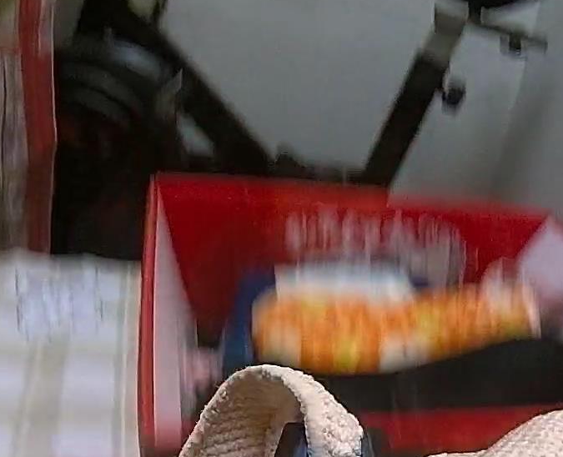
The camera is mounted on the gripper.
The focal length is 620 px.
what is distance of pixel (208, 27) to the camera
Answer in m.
1.319 m
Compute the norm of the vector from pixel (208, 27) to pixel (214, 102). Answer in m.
0.304 m
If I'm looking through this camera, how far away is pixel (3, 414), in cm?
37.0 cm
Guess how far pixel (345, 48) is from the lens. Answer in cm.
131.7 cm
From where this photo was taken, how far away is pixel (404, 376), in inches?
13.3 in
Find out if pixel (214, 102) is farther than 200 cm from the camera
No
